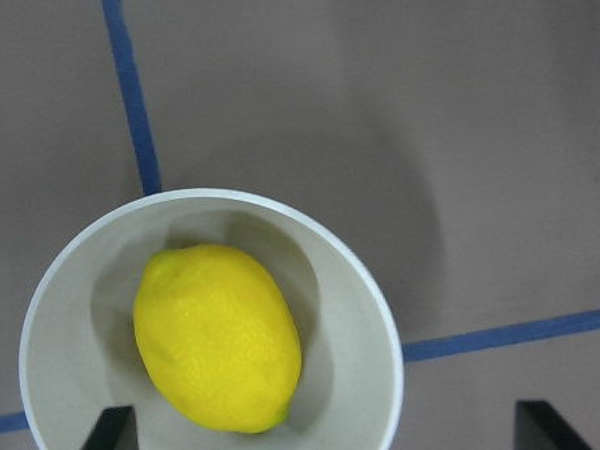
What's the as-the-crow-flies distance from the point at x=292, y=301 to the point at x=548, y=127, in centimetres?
Around 14.6 cm.
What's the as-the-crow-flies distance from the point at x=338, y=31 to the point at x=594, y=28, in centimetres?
Around 11.5 cm.
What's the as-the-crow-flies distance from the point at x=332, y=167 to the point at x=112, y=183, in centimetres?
Around 10.8 cm.
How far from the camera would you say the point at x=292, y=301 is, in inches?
About 12.1 in from the camera.
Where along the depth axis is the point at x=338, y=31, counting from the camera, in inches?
I'd estimate 11.2 in.
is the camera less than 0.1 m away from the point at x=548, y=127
No
